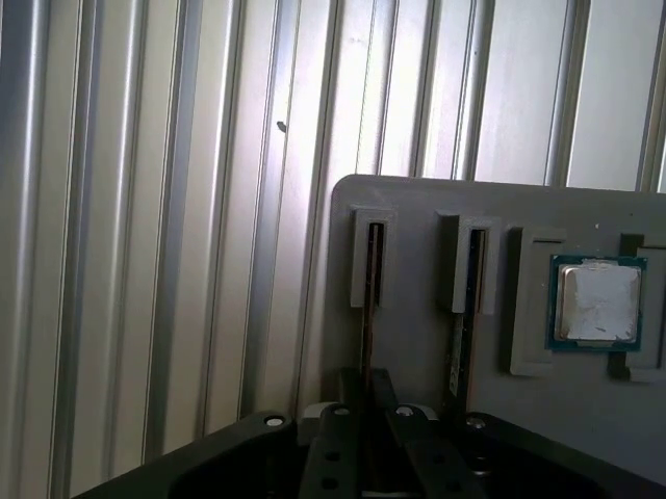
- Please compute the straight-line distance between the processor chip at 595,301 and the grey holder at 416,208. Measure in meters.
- About 0.08 m
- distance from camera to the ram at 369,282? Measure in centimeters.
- About 16 cm
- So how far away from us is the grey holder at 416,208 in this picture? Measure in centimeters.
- About 16 cm
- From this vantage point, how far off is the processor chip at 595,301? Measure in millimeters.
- About 156 mm
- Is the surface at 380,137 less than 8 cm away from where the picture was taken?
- No
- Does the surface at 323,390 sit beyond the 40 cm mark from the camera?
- No
